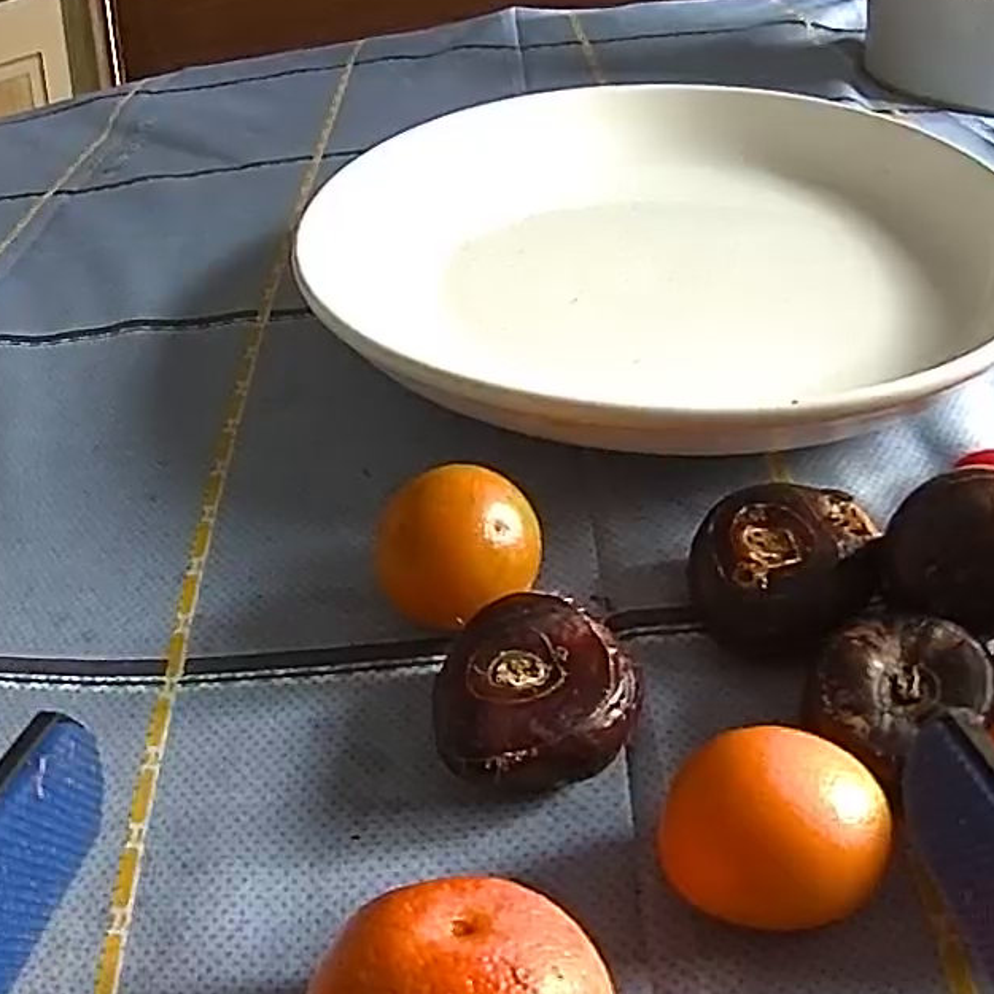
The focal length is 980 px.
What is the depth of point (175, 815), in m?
0.188
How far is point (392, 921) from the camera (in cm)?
13.0
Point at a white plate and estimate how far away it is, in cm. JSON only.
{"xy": [624, 267], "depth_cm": 34.3}
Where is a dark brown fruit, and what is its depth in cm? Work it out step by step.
Pixel: (535, 692)
Endpoints: (444, 660), (629, 734)
Size in pixels = sqrt((629 - 444)^2 + (734 - 660)^2) = 199 px
Actual size: about 4.0 cm
Distance = focal length * actual size / size in pixels = 980 * 4.0 / 199 = 19.7 cm
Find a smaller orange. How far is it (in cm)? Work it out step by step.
Pixel: (455, 541)
Endpoints: (378, 583), (529, 501)
Size in pixels = sqrt((529 - 378)^2 + (583 - 501)^2) = 172 px
Actual size: about 3.8 cm
Distance = focal length * actual size / size in pixels = 980 * 3.8 / 172 = 21.7 cm
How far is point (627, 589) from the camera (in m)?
0.230
